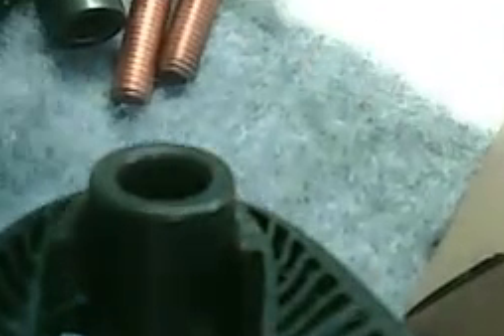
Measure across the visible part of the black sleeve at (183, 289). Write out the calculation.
Actual size ≈ 2.0 cm
Opposite edges: (90, 299), (244, 283)
Size in pixels = √((244 - 90)² + (299 - 283)²) = 155 px
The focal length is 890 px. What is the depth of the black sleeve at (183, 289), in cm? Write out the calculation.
Distance from the camera = focal length × actual size / size in pixels = 890 × 2.0 / 155 = 11.5 cm
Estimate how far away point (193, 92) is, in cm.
21.0
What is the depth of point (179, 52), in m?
0.207
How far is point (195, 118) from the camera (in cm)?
20.7
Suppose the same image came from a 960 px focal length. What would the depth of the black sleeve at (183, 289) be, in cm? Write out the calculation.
Distance from the camera = focal length × actual size / size in pixels = 960 × 2.0 / 155 = 12.4 cm
